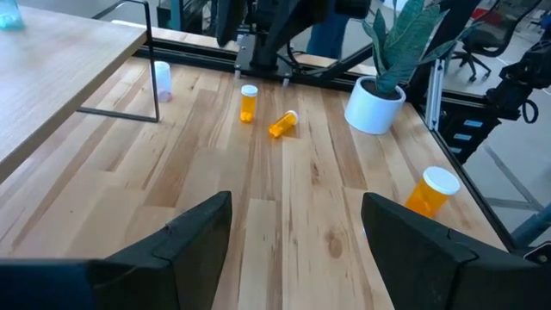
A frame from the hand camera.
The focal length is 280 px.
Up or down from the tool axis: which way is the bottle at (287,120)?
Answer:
Move down.
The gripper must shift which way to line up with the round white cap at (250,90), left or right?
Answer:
The answer is left.
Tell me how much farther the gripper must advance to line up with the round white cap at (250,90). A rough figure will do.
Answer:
38 cm along the approach axis.
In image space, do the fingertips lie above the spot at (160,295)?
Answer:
Yes.
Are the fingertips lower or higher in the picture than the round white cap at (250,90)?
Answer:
In the picture, the fingertips appear lower than the round white cap at (250,90).
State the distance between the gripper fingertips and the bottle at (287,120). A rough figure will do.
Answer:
Looks like 39 cm.
